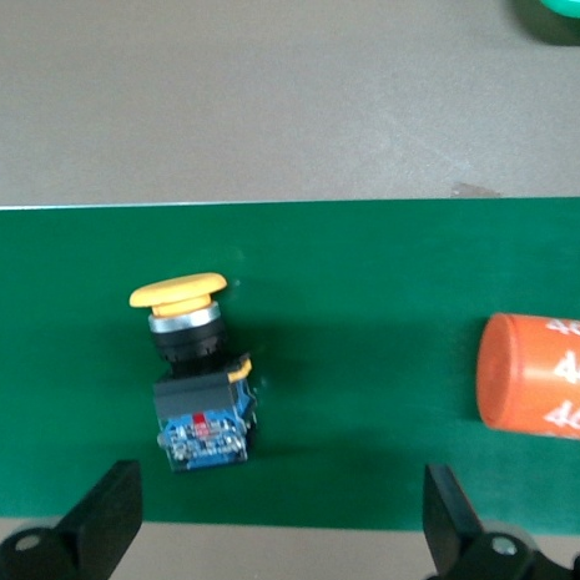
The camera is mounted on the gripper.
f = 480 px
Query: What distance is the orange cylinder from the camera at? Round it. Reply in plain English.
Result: 7 inches from the camera.
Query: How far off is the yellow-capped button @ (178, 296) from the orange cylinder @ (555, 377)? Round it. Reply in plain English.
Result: That's roughly 6 inches.
